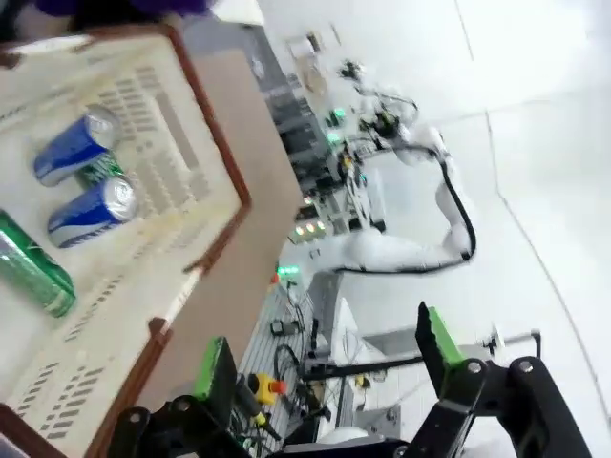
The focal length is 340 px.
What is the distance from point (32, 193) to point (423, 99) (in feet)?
14.259

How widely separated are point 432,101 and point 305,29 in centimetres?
182.8

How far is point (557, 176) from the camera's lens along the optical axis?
12.764ft

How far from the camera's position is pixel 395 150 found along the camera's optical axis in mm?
1233

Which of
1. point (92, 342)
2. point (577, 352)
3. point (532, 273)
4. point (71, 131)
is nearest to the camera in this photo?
point (92, 342)

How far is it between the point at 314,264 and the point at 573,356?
7.690 feet

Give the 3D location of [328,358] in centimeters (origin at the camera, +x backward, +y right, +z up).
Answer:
(-143.1, 7.2, -48.7)

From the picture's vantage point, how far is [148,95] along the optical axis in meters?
0.380

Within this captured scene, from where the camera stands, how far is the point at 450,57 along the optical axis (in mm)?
3474

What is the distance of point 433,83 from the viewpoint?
373.6 centimetres

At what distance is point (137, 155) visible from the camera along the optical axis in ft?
1.405

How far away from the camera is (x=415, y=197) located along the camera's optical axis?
13.317ft

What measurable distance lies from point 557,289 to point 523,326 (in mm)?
539

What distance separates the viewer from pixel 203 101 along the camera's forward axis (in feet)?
1.239

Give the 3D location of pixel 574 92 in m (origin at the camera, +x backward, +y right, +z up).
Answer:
(-3.165, 3.323, 1.943)

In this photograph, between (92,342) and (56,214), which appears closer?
(92,342)

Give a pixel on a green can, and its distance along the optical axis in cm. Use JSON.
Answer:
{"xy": [33, 268], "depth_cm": 27.0}

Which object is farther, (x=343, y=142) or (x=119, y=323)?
(x=343, y=142)
